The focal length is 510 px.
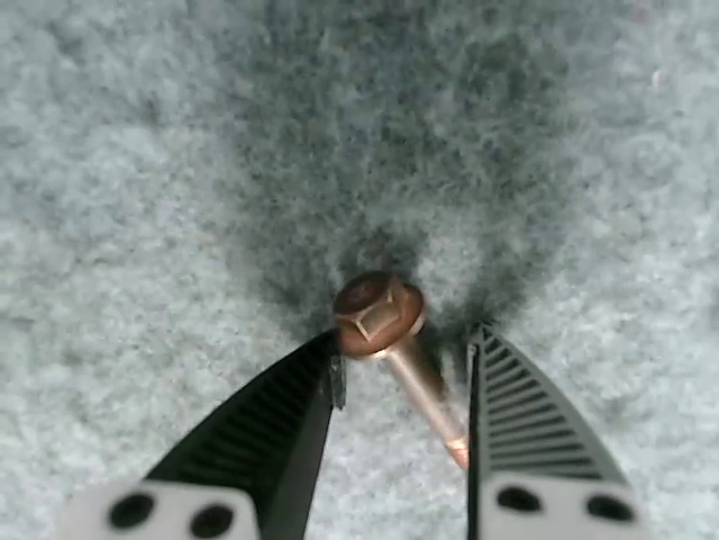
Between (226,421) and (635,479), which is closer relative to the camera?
(226,421)

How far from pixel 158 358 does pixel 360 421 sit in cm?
5.3

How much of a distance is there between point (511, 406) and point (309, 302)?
5.0 cm

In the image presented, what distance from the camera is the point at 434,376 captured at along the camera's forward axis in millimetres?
117

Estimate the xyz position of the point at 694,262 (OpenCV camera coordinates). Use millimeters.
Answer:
(78, -2, 118)

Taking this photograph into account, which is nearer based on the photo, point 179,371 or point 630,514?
point 630,514

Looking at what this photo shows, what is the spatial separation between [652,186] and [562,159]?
22 mm

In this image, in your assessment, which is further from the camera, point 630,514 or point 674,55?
point 674,55

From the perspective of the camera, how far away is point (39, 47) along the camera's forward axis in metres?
0.097

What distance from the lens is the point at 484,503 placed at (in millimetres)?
73

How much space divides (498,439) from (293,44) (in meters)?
0.083

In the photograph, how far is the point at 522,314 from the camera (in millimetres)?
122

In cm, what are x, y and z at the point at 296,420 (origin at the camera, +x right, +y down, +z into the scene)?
(-1.3, 3.0, 10.1)

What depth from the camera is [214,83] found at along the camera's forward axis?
0.330 ft

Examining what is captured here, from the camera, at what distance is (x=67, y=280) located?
0.115m

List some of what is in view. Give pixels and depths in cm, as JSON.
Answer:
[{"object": "copper bolt", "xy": [382, 317], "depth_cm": 10.9}]

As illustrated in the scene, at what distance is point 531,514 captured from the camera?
73 millimetres

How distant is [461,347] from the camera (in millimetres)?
125
